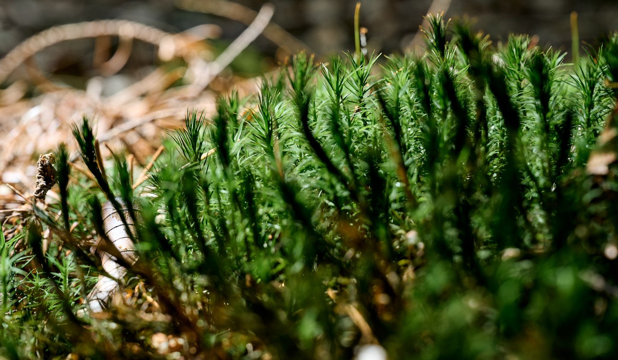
<question>So how long's the brown plant debris at x=44, y=175?</question>
<answer>about 1.3 cm</answer>
<question>How wide must the gripper open to fit around the brown plant debris at x=44, y=175?</question>
<answer>about 0.5 cm</answer>
<question>narrower than 2.9 cm, the curled dry leaf at x=110, y=260?</question>
<answer>yes</answer>
<question>Along the viewing direction, how far away is the brown plant debris at x=44, y=175?</question>
<answer>about 16.9 cm</answer>
